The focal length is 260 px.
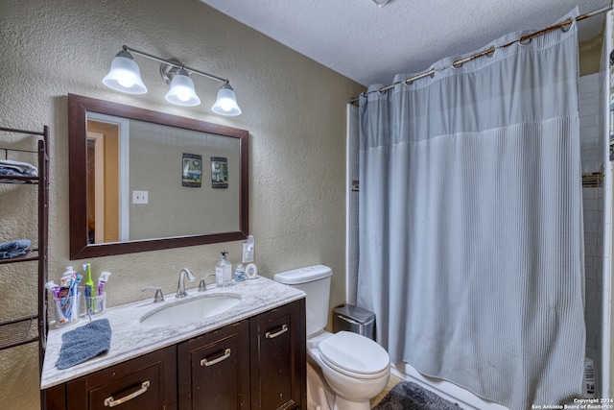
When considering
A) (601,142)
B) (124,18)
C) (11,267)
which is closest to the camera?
(11,267)

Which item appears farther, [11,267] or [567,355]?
[567,355]

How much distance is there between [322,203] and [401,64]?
1.26 m

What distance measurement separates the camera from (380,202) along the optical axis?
209 cm

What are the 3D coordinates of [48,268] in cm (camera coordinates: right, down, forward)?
(-103, 25, 103)

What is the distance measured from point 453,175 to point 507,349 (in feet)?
3.56

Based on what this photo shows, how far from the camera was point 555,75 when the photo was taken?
4.56ft

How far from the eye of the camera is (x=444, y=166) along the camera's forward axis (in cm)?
177

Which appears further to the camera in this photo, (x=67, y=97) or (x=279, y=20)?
(x=279, y=20)

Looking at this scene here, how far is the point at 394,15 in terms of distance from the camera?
5.01 feet

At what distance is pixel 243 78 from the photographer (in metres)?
1.61

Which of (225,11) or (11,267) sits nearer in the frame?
(11,267)

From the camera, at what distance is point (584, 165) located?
5.13ft

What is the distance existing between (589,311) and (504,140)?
45.9 inches

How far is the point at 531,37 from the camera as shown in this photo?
144 cm

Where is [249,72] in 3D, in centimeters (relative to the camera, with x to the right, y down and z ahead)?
(-36, -84, 164)

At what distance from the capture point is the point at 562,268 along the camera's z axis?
1367 millimetres

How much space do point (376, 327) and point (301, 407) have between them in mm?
958

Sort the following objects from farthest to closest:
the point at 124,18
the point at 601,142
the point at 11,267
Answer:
the point at 601,142 → the point at 124,18 → the point at 11,267

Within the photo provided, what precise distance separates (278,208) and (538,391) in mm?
1812

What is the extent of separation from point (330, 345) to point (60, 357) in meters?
1.30

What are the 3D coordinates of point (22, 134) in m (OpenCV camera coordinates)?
(-1.10, -0.27, 1.00)

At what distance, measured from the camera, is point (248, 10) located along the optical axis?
1486mm
